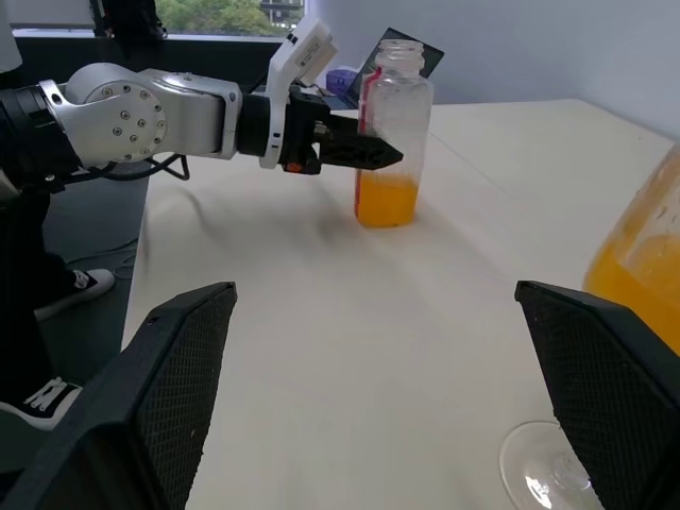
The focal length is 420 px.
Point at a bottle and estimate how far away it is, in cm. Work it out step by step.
Pixel: (395, 105)
Endpoints: (380, 227), (403, 40)
Size in pixels = sqrt((403 - 380)**2 + (227 - 40)**2) = 188 px
Real size ~ 16.2 cm
Distance = focal length * real size / size in pixels = 420 * 16.2 / 188 = 36.2 cm
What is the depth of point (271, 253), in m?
0.36
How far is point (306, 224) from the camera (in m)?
0.40
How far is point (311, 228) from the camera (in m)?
0.40
